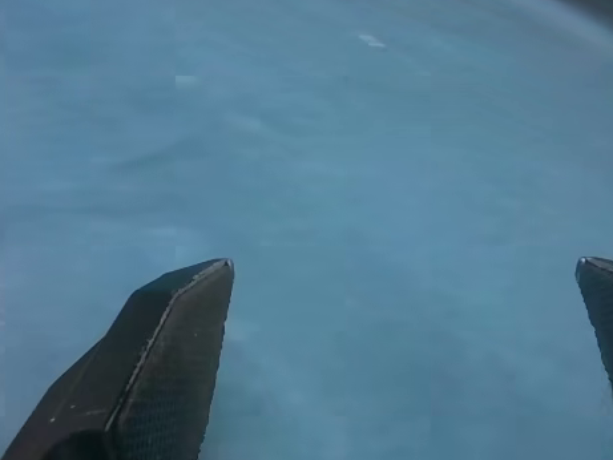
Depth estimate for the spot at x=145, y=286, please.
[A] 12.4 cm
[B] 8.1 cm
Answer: [B]
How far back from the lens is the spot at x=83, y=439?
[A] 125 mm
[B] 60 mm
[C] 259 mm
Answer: [B]
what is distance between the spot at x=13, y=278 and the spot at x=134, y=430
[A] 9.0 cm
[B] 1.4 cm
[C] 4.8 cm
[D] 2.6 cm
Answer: [A]
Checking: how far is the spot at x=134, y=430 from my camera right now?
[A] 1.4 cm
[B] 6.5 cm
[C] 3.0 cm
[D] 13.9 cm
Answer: [B]
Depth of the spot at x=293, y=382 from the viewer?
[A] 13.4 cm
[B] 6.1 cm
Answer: [A]
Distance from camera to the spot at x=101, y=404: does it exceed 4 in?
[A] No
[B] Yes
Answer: [A]
